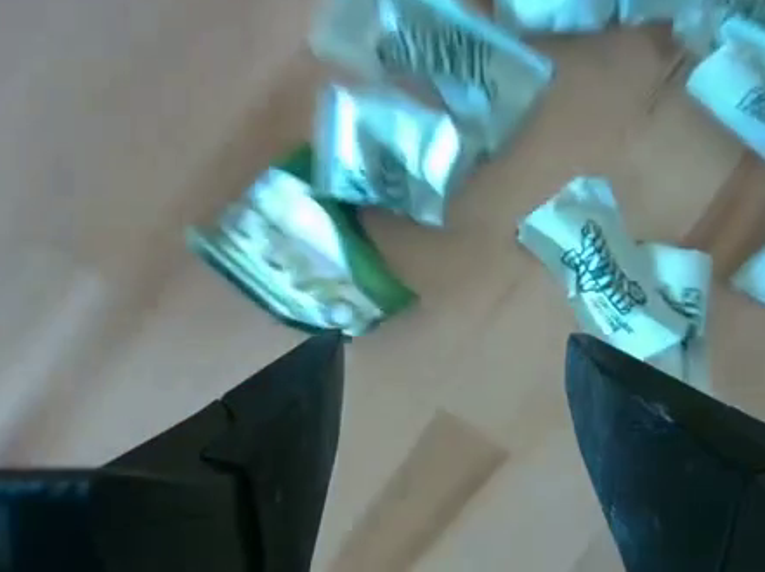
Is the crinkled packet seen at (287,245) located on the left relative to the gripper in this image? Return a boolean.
true
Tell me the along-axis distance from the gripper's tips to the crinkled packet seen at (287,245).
3.6 centimeters
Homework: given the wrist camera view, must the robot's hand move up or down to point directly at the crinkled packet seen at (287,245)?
up
